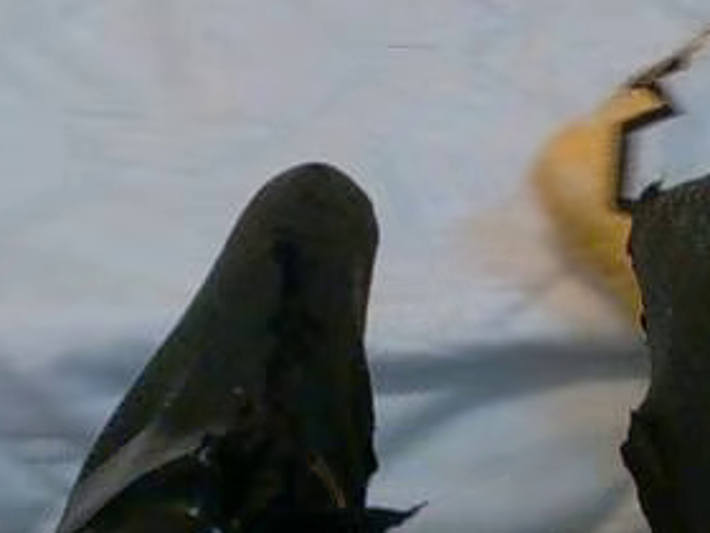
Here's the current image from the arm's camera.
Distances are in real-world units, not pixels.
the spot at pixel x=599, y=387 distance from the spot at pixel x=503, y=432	3.1 centimeters
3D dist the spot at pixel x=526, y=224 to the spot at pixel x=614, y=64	8.4 centimeters
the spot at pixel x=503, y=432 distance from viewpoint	30.3 centimeters
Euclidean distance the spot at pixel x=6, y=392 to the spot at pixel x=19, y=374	0.6 centimeters
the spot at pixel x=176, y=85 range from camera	37.4 centimeters
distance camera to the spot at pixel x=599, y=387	29.9 centimeters
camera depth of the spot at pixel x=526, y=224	31.3 centimeters
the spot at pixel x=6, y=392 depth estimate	30.8 centimeters
